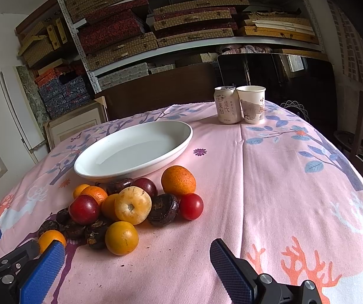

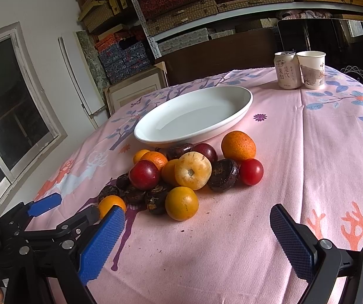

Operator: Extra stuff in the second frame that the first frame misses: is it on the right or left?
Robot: left
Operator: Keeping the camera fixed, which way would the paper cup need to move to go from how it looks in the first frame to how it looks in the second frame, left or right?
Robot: right
